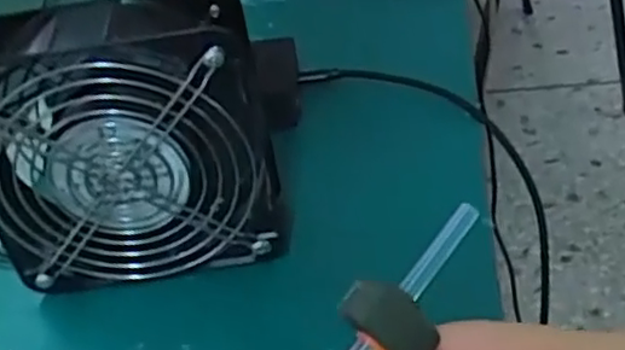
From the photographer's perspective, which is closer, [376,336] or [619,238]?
[376,336]

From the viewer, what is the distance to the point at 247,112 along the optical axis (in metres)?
0.379

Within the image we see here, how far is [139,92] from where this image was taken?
0.364m

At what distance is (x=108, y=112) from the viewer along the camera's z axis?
37.0 cm

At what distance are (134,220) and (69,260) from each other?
0.149 ft

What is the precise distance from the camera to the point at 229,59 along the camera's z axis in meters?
0.358

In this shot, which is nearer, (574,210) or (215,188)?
(215,188)

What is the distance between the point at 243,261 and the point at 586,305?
98.9 centimetres

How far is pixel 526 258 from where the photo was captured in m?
1.384

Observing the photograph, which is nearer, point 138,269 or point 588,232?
point 138,269

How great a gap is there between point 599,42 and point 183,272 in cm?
162.0

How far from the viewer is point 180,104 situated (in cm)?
36.9

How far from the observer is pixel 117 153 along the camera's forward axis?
0.387 meters

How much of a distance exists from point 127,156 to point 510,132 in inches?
52.73

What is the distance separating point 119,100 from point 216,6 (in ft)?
0.220

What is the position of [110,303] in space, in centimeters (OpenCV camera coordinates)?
(-11.0, 7.0, 43.3)

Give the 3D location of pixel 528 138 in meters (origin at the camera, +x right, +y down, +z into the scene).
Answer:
(0.433, -0.074, 1.588)

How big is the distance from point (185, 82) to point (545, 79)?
4.863ft

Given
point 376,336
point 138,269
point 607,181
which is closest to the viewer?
point 376,336

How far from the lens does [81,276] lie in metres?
0.437

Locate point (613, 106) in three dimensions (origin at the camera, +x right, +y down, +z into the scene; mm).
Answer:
(632, -143, 1665)

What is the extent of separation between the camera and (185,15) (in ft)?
1.270

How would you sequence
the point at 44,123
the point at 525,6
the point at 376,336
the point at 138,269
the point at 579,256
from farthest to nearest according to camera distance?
the point at 525,6
the point at 579,256
the point at 138,269
the point at 44,123
the point at 376,336
